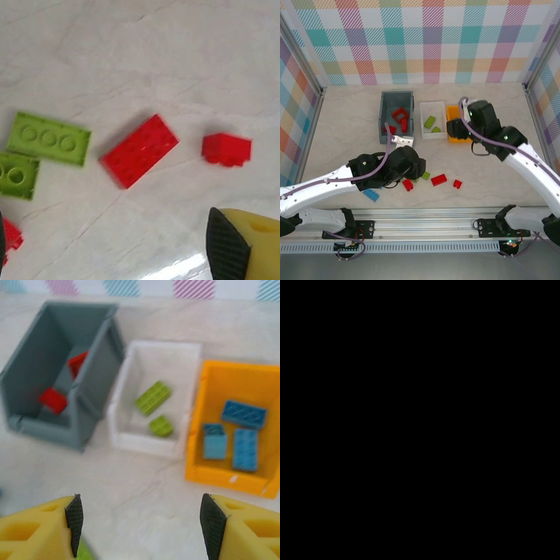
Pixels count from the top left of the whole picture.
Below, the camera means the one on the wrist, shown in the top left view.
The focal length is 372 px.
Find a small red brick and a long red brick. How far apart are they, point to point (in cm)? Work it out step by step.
Small red brick: at (226, 149), depth ~ 31.6 cm
Long red brick: at (139, 151), depth ~ 30.8 cm
Offset in the image plane ~ 7.6 cm
Depth offset = 31.6 - 30.8 = 0.8 cm
Straight-line distance = sqrt(offset in the image plane**2 + depth offset**2) = sqrt(7.6**2 + 0.8**2) = 7.6 cm
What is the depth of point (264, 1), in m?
0.408
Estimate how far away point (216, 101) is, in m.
0.360
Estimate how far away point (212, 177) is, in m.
0.339
